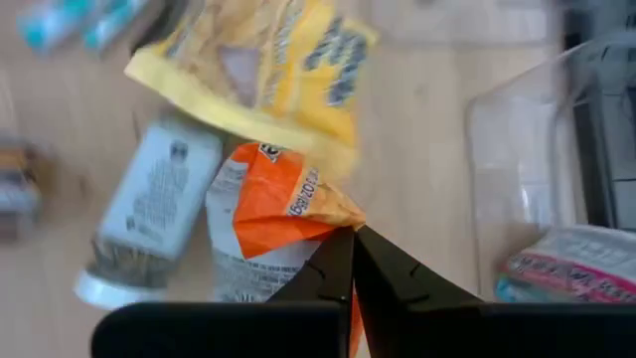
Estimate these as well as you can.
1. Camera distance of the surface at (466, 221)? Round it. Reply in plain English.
Roughly 12 inches from the viewpoint.
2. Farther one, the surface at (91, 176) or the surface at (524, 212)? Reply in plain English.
The surface at (524, 212), I'd say.
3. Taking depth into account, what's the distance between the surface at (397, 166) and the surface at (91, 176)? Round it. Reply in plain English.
That's roughly 9 inches.
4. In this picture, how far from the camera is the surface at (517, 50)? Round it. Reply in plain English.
I'd say 13 inches.
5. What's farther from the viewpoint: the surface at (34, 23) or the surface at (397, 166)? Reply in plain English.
My answer is the surface at (397, 166).
